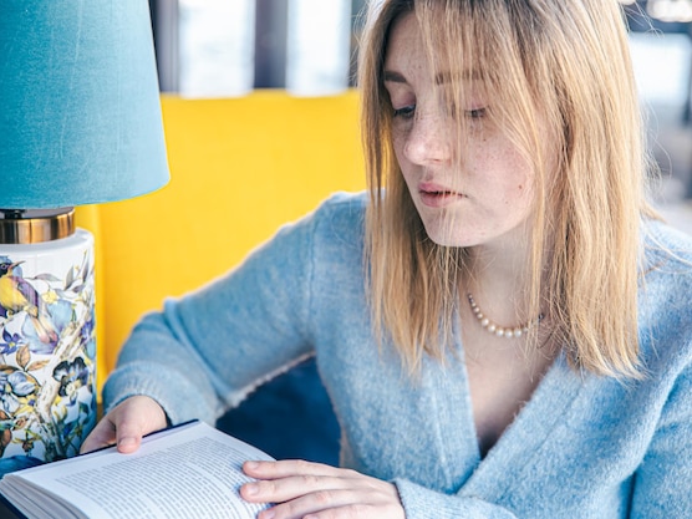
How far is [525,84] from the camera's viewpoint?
0.84 metres

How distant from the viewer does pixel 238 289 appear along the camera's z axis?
1146 mm

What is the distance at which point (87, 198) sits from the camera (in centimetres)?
78

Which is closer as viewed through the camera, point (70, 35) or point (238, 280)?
point (70, 35)

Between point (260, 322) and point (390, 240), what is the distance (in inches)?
8.5

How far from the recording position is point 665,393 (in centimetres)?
91

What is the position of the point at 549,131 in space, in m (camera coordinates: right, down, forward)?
(0.21, -0.13, 0.88)

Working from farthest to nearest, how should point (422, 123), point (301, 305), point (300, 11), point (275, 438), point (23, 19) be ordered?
point (300, 11) > point (275, 438) > point (301, 305) > point (422, 123) > point (23, 19)

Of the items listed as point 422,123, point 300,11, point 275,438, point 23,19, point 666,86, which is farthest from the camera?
point 300,11

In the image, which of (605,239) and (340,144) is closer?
(605,239)

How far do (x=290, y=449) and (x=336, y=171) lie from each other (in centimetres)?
58

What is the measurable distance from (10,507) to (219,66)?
10.2ft

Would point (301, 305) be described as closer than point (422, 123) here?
No

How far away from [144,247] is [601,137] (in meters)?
0.88

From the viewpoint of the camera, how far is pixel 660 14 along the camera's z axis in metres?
2.56

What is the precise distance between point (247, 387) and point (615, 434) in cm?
50

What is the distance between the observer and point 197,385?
110cm

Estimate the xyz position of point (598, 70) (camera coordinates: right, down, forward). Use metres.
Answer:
(0.25, -0.19, 0.86)

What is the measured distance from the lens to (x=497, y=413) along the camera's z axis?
1035 mm

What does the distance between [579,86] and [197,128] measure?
854mm

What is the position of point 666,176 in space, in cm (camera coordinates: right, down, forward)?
(100, -26, 267)

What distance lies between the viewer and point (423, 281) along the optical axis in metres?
1.05

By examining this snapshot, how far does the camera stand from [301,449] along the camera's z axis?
1359 mm
